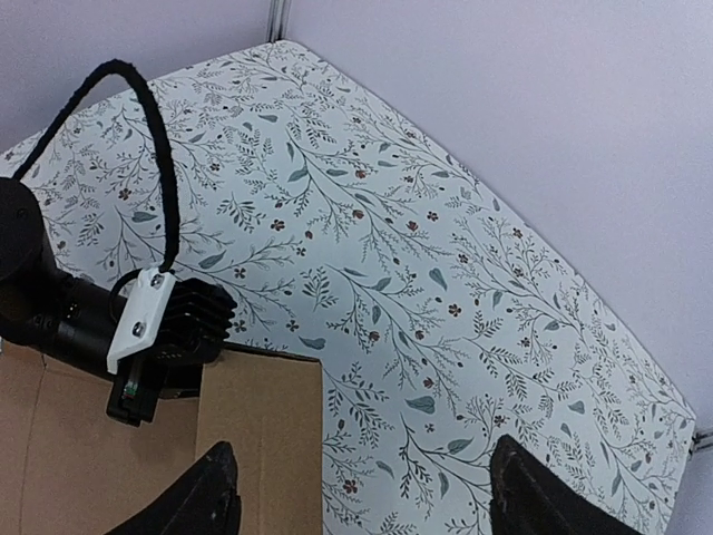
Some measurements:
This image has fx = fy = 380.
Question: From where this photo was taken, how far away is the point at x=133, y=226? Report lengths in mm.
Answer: 397

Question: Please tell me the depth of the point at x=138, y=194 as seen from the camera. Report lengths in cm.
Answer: 42.1

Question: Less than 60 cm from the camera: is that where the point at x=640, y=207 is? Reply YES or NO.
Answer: YES

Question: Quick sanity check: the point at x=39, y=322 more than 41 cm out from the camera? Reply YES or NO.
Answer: NO

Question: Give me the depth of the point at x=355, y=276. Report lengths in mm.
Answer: 439

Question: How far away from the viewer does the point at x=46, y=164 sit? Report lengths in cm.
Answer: 40.6

